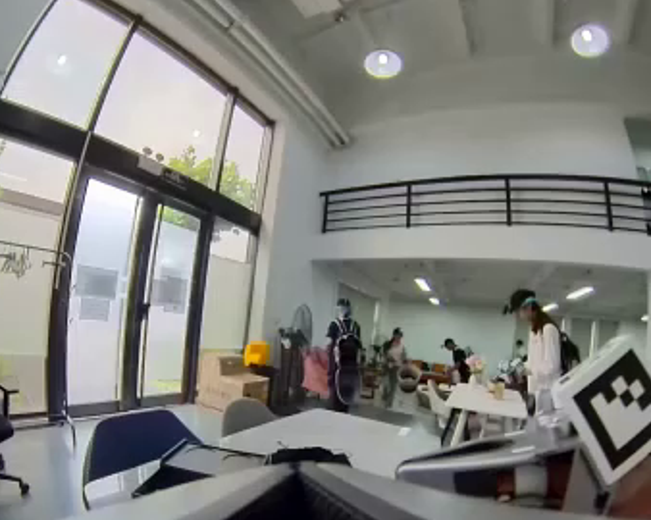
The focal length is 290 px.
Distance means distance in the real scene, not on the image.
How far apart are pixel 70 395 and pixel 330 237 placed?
4066 millimetres

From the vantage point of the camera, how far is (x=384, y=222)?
4.52 m

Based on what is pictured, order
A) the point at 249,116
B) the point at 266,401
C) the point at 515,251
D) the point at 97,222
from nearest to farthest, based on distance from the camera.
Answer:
the point at 97,222, the point at 266,401, the point at 515,251, the point at 249,116

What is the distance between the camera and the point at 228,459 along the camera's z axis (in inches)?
21.98

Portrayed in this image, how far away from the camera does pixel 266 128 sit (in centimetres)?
447.9

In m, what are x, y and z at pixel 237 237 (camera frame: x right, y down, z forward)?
(-1.164, -0.323, 3.827)

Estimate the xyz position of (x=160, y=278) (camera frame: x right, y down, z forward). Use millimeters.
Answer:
(-1747, 140, 2804)

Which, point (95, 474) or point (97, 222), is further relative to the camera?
point (97, 222)

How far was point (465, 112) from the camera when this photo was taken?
13.924 ft

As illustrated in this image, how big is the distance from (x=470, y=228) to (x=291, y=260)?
8.310 feet

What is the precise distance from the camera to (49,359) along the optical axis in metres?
1.66

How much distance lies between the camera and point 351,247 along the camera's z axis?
4.54 m

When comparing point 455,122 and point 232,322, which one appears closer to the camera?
point 232,322

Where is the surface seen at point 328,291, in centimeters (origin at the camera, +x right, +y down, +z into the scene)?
(5.8, 56.3, 519.8)

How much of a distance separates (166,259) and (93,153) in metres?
1.30

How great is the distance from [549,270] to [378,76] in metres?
3.58

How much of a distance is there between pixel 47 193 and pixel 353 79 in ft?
15.01

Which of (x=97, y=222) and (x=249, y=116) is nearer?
(x=97, y=222)

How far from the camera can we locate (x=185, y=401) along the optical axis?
2818 mm

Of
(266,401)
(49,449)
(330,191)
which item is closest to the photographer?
(49,449)

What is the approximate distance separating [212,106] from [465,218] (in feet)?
11.99

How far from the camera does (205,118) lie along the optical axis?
3460 millimetres

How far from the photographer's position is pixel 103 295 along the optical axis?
2229 millimetres
